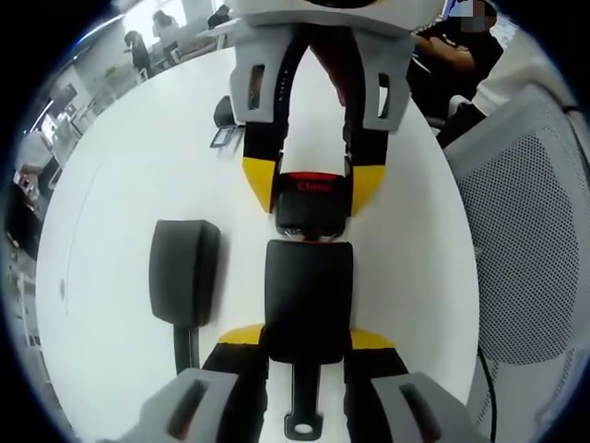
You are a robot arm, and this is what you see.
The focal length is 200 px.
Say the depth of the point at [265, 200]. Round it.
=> The point at [265, 200] sits about 5 inches away.
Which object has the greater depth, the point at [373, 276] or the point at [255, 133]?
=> It's the point at [373, 276].
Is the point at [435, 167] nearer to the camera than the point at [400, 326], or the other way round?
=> The closer one is the point at [400, 326].
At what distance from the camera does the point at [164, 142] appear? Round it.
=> Around 7 inches.
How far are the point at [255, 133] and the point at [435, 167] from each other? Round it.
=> Approximately 7 inches.
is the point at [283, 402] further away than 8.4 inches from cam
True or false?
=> false
